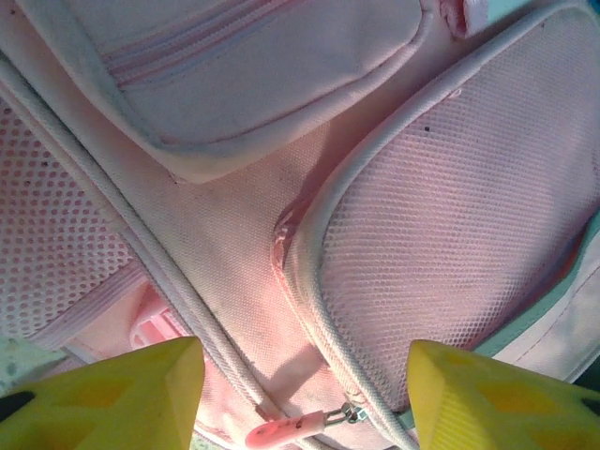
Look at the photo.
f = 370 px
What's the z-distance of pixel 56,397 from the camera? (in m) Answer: 0.063 m
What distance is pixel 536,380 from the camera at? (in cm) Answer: 6.9 cm
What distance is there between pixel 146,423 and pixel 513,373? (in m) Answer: 0.069 m
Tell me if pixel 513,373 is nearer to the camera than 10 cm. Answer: yep
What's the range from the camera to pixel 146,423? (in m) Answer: 0.062 m
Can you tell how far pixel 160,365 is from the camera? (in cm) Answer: 7.5 cm
